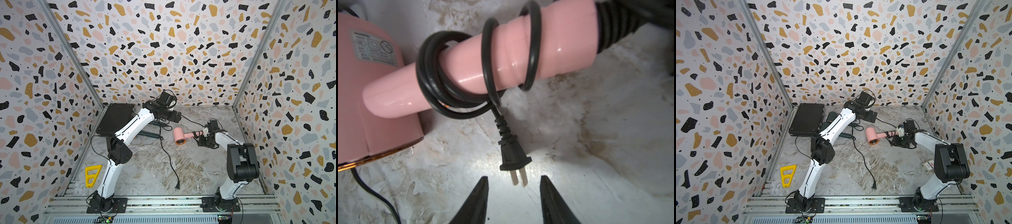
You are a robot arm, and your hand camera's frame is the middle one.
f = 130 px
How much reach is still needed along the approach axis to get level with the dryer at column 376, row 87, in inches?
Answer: 1.2 inches
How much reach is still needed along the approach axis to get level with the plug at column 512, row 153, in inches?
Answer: 0.6 inches
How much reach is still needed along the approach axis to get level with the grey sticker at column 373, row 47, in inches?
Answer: 2.3 inches
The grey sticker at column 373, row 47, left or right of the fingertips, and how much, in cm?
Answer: 12.6 centimeters left
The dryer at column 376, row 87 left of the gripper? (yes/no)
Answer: yes
